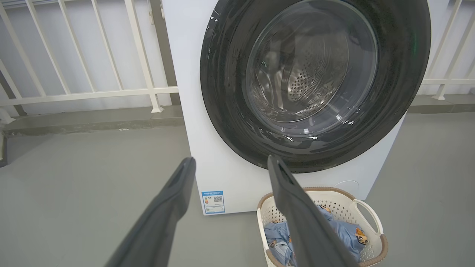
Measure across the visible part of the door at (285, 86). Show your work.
True size ~ 46.5 cm
Opposite edges: (201, 86), (419, 86)
Apparent size = 419 - 201 = 218 px
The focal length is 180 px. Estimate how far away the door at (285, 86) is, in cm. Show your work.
Depth = focal length * true size / apparent size = 180 * 46.5 / 218 = 38.4 cm
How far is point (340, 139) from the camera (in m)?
0.45
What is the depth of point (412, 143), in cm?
95.6
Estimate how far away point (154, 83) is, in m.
1.21
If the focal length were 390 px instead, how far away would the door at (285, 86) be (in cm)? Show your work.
Depth = focal length * true size / apparent size = 390 * 46.5 / 218 = 83.2 cm
